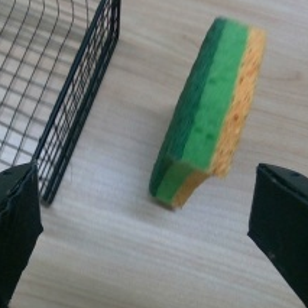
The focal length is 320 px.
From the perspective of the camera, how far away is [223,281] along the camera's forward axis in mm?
208

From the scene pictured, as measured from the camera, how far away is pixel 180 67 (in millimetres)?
250

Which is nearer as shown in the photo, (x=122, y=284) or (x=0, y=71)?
(x=122, y=284)

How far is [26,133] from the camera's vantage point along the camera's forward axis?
0.22 metres

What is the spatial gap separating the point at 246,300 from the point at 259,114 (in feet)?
0.43

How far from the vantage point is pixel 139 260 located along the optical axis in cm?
20.4

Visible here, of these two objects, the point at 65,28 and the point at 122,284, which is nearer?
the point at 122,284

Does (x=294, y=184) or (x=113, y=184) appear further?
(x=113, y=184)

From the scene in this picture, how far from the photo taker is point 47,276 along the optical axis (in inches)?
7.59

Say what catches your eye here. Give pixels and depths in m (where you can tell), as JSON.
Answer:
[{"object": "wire basket", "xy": [80, 97]}, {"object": "green-and-yellow sponge", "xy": [206, 111], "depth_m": 0.130}]

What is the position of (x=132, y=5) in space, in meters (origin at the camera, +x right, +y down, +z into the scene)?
(-0.019, -0.123, 0.261)

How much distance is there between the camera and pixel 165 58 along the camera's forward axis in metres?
0.25

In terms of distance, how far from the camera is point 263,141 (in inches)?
9.51

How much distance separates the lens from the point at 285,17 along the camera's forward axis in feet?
0.91

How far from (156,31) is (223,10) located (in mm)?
61

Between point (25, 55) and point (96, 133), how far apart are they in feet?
0.28

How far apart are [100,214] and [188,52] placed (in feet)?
0.47

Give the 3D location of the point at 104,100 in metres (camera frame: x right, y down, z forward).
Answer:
(-0.037, -0.040, 0.233)
